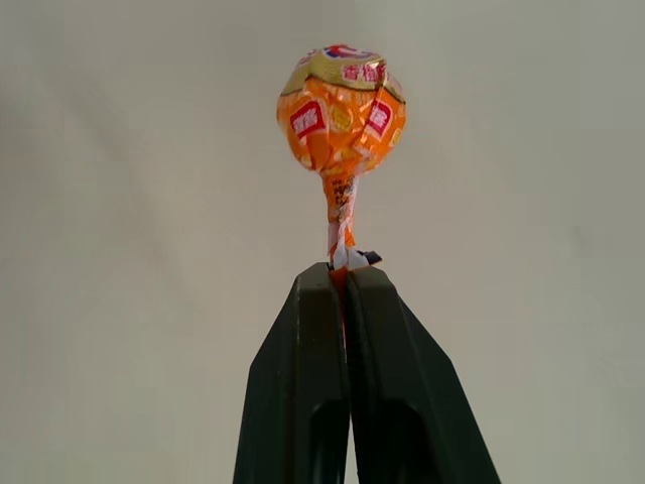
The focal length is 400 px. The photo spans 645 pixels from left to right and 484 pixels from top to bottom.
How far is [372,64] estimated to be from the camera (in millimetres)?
106

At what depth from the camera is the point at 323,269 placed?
0.315 ft

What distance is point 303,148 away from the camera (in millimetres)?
105

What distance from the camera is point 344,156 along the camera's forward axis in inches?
4.05

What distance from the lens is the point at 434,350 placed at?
0.225 ft

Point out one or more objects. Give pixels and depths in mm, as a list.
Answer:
- orange lollipop (343,110): 101 mm

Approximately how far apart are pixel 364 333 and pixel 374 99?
0.063 metres

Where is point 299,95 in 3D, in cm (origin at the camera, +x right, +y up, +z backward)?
(-0.4, 3.9, -10.5)

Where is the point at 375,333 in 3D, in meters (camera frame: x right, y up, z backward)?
(0.010, -0.016, -0.068)

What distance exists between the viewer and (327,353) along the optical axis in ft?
0.209

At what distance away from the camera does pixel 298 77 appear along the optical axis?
10.8 cm

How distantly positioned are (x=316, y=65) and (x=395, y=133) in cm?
2.8

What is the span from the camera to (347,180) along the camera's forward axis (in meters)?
0.106

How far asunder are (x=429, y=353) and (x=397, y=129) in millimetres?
64
